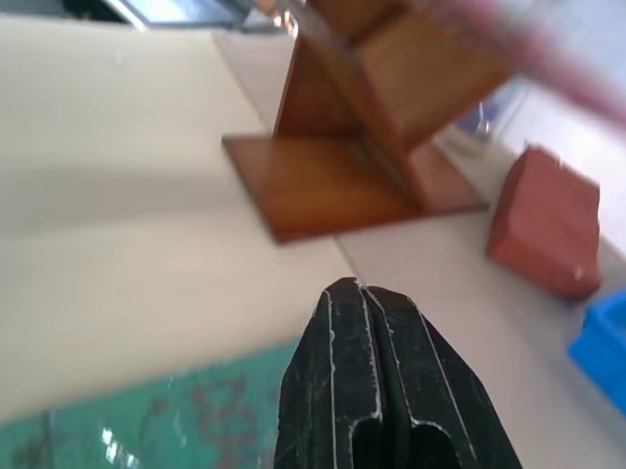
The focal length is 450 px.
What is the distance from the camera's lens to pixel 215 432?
0.902ft

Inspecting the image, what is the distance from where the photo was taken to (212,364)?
0.332 m

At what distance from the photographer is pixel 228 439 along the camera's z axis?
27.4 centimetres

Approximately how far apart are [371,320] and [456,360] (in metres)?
0.015

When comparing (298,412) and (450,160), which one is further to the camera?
(450,160)

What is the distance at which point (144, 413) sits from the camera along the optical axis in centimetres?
27.2

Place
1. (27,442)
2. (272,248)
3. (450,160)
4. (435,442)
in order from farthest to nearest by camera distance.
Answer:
(450,160), (272,248), (27,442), (435,442)

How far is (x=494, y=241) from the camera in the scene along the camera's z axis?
1.676ft

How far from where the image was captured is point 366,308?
76 mm

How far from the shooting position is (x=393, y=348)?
0.222ft

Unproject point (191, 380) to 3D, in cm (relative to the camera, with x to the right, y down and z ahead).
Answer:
(-8.1, 9.7, 29.4)

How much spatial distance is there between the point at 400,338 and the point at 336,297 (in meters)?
0.014

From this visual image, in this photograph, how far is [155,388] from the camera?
11.18 inches

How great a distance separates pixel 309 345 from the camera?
0.072m

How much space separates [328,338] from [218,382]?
0.252 metres

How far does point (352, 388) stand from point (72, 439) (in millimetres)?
255

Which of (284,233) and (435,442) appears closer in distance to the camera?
(435,442)

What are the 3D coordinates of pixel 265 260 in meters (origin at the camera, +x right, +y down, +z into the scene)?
(-0.044, 0.025, 0.418)

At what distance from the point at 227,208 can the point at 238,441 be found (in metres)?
0.240

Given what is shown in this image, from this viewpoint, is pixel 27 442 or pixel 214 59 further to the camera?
pixel 214 59

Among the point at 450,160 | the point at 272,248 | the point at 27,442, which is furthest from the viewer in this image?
the point at 450,160

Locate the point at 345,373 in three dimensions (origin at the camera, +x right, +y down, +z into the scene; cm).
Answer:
(0.5, 2.0, 6.3)

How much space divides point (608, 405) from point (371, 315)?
17.85 inches
